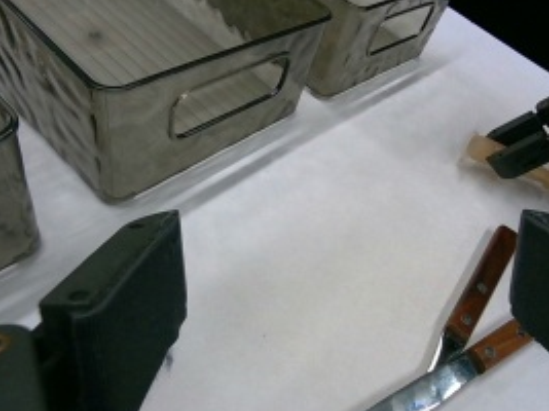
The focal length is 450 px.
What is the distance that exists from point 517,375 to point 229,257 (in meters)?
0.16

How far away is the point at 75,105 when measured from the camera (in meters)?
0.20

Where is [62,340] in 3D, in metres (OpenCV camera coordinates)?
(-0.030, 0.019, 0.067)

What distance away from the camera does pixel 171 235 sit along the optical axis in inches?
3.65

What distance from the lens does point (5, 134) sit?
0.15 metres

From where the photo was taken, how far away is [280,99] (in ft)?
0.94

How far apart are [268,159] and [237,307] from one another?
104mm

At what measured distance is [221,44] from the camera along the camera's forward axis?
13.48 inches

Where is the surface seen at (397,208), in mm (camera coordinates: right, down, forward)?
(80, 2, 282)

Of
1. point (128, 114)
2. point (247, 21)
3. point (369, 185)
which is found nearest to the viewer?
point (128, 114)

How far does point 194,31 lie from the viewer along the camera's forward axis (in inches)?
13.68

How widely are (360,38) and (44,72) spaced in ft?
0.64

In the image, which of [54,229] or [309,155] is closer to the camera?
[54,229]

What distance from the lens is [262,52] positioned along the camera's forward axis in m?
0.23

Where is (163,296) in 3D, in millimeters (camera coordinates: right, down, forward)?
(-21, 18, 89)

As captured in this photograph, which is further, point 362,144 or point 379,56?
point 379,56

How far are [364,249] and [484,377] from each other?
0.299 feet

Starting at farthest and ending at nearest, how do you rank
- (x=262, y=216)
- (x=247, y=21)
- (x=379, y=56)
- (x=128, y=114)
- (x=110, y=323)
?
(x=379, y=56) > (x=247, y=21) > (x=262, y=216) > (x=128, y=114) > (x=110, y=323)

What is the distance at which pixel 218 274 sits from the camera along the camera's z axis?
0.23 metres

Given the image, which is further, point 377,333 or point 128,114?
point 377,333

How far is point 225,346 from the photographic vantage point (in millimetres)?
204

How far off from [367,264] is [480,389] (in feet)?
0.28

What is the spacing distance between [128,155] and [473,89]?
0.33 m
